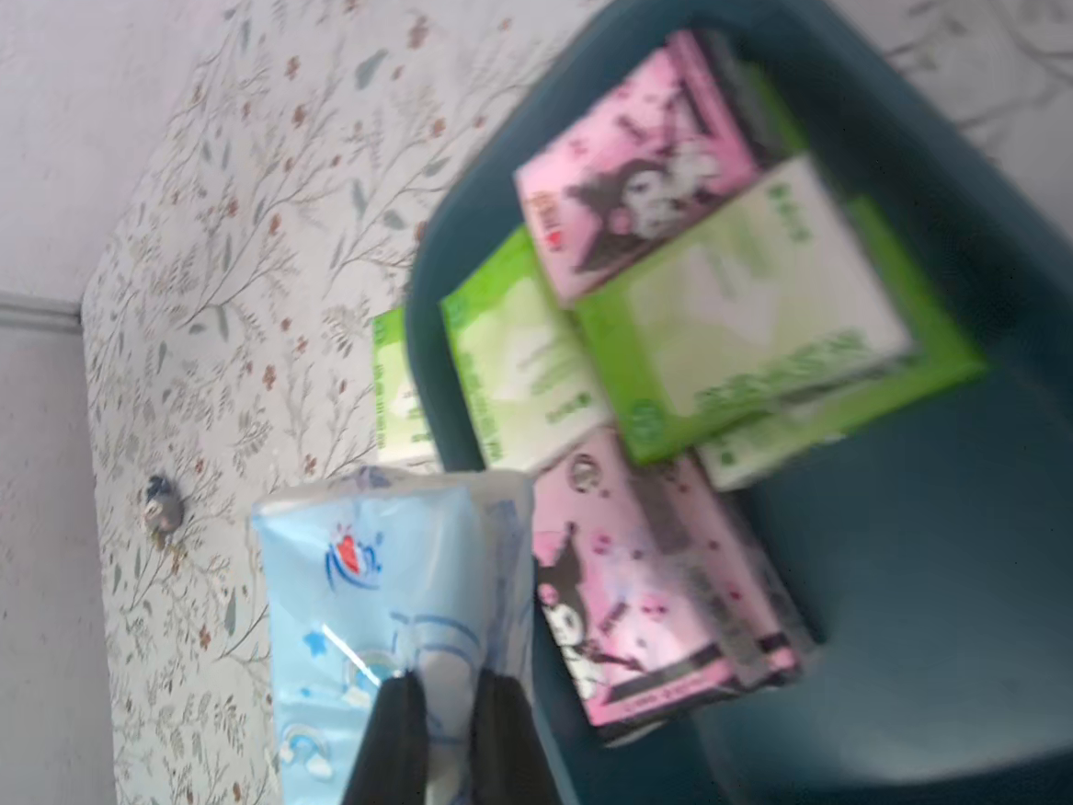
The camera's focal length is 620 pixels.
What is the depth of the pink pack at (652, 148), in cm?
18.0
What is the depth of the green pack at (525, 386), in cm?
21.9
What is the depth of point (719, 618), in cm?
16.8
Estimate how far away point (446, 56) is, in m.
0.338
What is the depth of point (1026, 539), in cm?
15.9
